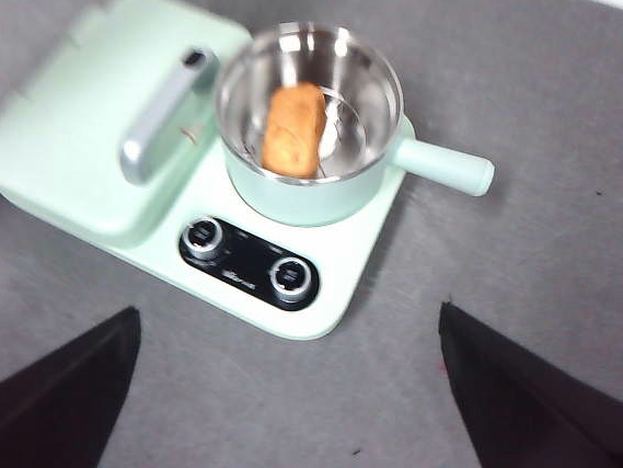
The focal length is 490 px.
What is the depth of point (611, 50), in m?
0.62
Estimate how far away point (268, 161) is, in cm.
40.0
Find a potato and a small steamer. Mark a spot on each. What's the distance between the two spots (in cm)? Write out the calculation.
Potato: at (293, 130), depth ≈ 39.4 cm
Small steamer: at (309, 198), depth ≈ 39.7 cm
Difference in the image plane ≈ 5.6 cm
Depth difference = 39.7 - 39.4 = 0.3 cm
Straight-line distance = √(difference in the image plane² + depth difference²) = √(5.6² + 0.3²) = 5.6 cm
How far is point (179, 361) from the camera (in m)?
0.45
